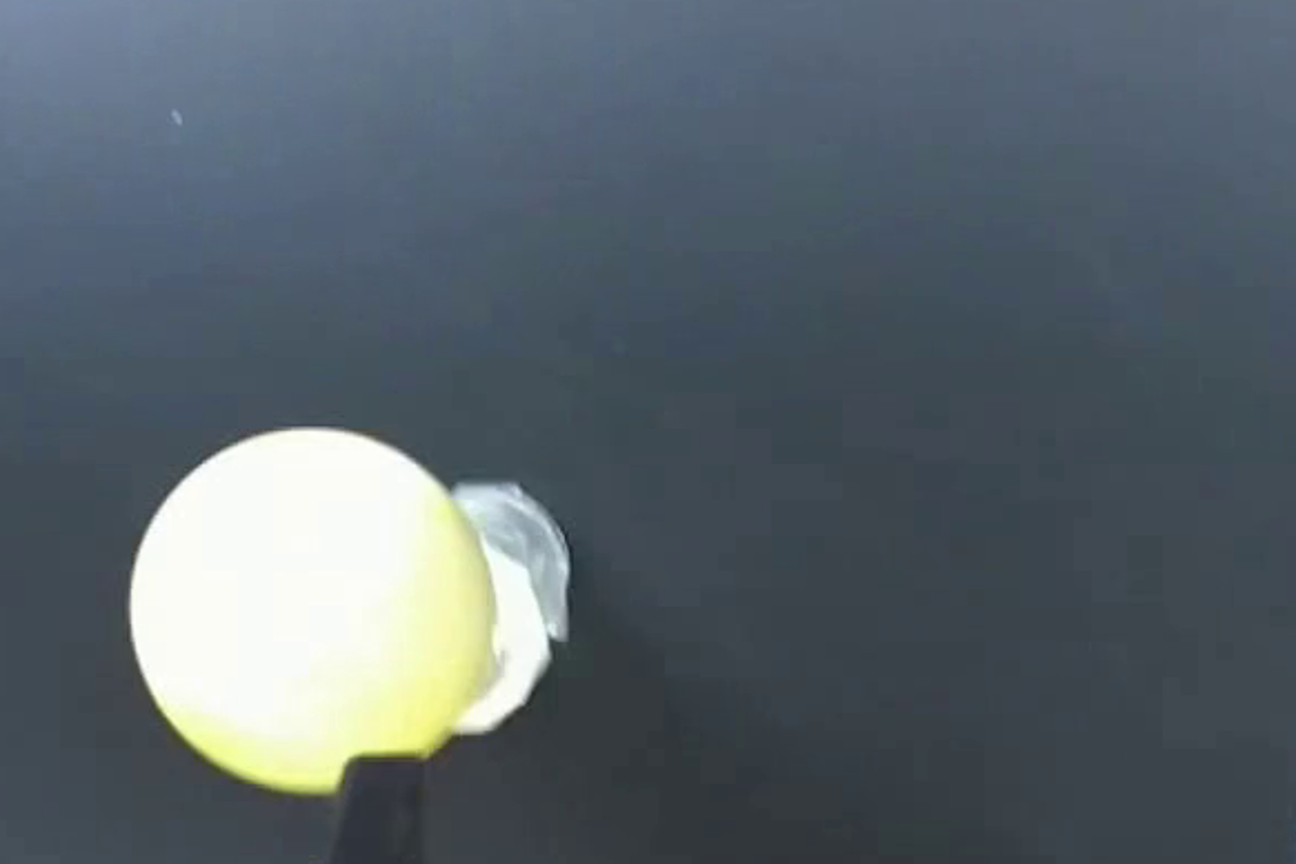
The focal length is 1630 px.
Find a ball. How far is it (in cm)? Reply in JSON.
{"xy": [312, 607], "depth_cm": 31.7}
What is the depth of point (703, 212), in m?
0.44
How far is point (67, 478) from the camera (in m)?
0.50
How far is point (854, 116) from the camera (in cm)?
42.7
